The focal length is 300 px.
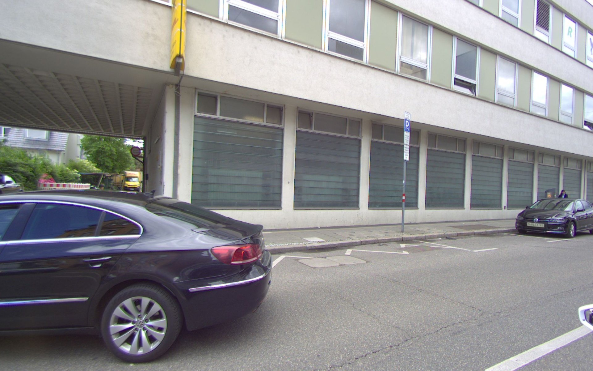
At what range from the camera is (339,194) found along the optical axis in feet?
38.6

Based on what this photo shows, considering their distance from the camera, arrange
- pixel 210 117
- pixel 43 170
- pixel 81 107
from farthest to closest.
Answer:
pixel 43 170 → pixel 81 107 → pixel 210 117

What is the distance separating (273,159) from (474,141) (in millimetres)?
11601

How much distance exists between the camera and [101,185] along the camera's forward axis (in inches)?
1501

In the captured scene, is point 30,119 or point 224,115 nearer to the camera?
point 224,115

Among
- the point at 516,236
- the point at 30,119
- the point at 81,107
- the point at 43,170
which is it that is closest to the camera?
the point at 516,236

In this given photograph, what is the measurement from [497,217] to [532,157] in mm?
5931

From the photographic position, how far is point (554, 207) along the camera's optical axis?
38.4 ft

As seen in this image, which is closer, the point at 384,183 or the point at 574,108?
the point at 384,183

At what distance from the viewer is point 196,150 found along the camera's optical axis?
9.05 m

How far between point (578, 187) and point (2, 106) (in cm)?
3388

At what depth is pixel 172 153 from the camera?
8565mm

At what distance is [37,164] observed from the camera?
22770mm

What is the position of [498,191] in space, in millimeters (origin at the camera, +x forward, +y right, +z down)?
(16929, 11119, 210)

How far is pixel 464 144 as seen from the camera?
15256 mm

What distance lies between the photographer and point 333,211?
11.4 meters

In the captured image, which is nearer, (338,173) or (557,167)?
(338,173)

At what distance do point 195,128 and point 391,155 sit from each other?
7.96m

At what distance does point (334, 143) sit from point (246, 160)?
3.51m

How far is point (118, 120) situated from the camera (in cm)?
1451

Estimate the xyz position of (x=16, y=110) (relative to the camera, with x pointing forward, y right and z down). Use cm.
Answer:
(1319, -1223, -322)

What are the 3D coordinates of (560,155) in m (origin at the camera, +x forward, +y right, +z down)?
(20.42, 17.57, -2.10)

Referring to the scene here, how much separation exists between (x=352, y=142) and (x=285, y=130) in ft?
9.99
